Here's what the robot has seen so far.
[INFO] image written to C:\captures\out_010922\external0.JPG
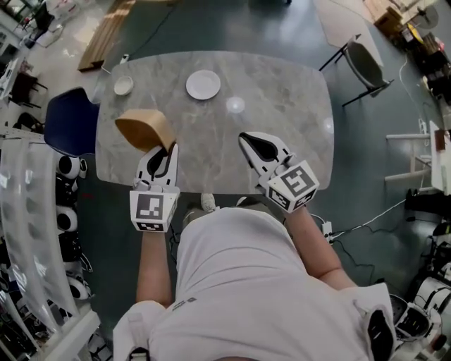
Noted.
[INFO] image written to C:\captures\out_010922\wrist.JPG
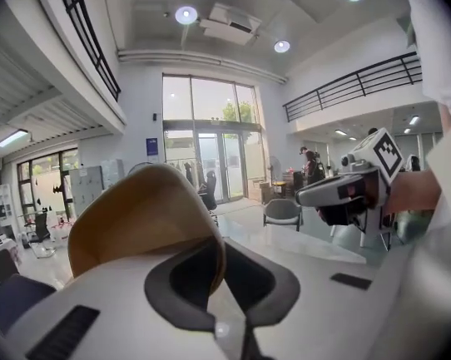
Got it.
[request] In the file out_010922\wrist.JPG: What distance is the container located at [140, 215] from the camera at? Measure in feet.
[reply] 0.4ft.
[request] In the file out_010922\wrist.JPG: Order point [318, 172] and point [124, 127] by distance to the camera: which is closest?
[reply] Point [124, 127].
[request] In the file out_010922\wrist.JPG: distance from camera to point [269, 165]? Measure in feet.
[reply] 14.6ft.
